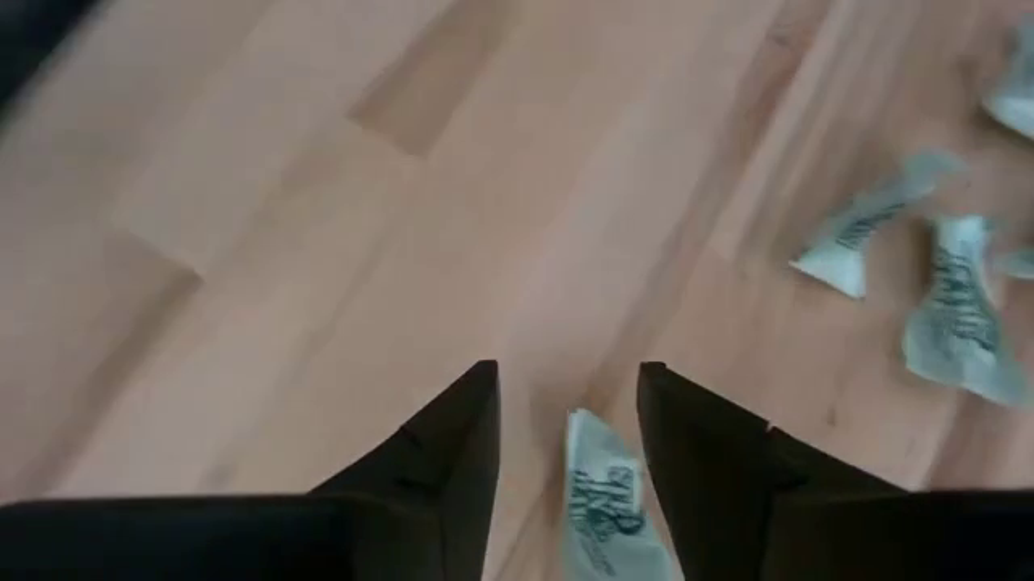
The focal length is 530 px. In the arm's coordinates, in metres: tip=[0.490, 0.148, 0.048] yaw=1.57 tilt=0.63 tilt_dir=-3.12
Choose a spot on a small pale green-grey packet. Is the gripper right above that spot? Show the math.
Small pale green-grey packet: pixel (957, 347)
Spot straight below the gripper: (563, 398)
Gap right in the image ≈ 0.113 m
Gap up in the image ≈ 0.013 m
Image right, in the arm's axes = (cos(yaw), sin(yaw)) = (cos(1.57), sin(1.57)) = (0.001, 1.000)
Image up, in the arm's axes = (-sin(yaw), cos(yaw)) = (-1.000, 0.001)
Move = gap right · image right + gap up · image up = 0.113 · (0.001, 1.000) + 0.013 · (-1.000, 0.001) = (-0.013, 0.113) m
Goal = tip + move = (0.490, 0.148) + (-0.013, 0.113) = (0.477, 0.261) m
Distance to move = √((-0.013)² + 0.113²) = 0.114 m
Lined up (within 0.02 m)? 0.114 ≥ 0.02, so no
